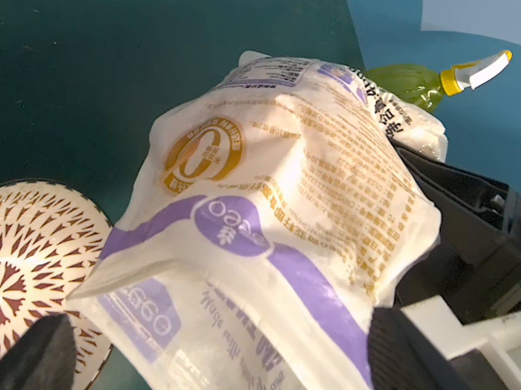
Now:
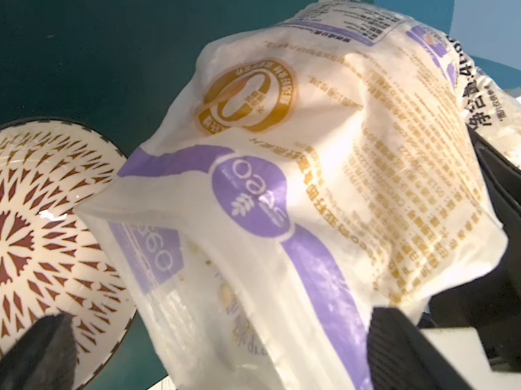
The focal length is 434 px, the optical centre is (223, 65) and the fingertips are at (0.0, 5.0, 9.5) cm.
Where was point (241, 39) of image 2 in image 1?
[184, 108]
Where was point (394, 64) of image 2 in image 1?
[315, 96]
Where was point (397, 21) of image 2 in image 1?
[308, 64]
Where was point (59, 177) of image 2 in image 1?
[38, 226]
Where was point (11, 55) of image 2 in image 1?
out of view
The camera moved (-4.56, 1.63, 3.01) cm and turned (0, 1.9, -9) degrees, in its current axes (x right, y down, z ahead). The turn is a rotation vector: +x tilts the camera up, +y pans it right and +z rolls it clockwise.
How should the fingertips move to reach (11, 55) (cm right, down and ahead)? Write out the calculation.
Same point in image 1: out of view, so can't triangulate
Depth by eye ≈ 23.5 cm
Right of the camera = (x − centre x) × depth / focal length = (11 − 223) × 23.5 / 434 = -11.5 cm
Down from the camera = (y − centre y) × depth / focal length = (55 − 65) × 23.5 / 434 = -0.5 cm
From the fingertips = (right, down, depth) − fingertips = (-11.5, -0.5, 23.5) − (0.0, 5.0, 9.5) = (-11.5, -5.5, 14.0) cm
Between the fingers? no
